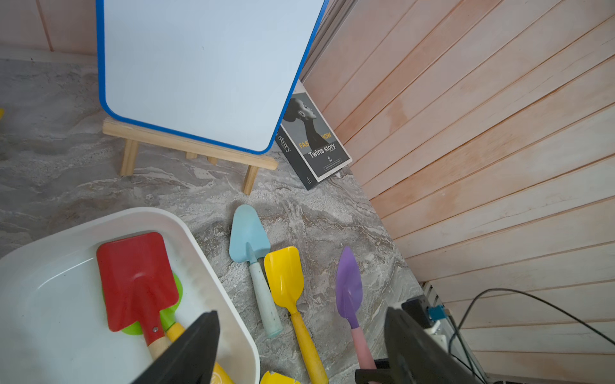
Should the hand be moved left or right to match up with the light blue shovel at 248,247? left
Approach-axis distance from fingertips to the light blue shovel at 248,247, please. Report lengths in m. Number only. 0.224
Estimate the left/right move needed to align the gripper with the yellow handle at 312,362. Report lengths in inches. 0.7 to the right
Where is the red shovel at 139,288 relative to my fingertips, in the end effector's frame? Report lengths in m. 0.190 to the left / 0.117 down / 0.118 forward
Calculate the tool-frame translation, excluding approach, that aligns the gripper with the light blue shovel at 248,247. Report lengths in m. 0.089 to the left / 0.146 down
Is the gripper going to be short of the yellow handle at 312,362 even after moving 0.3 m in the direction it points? no
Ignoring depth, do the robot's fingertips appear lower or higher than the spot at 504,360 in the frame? higher
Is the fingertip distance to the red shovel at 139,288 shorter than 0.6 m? yes
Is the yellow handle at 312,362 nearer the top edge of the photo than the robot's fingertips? no
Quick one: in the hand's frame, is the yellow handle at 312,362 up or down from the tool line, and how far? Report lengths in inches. 10.6 down
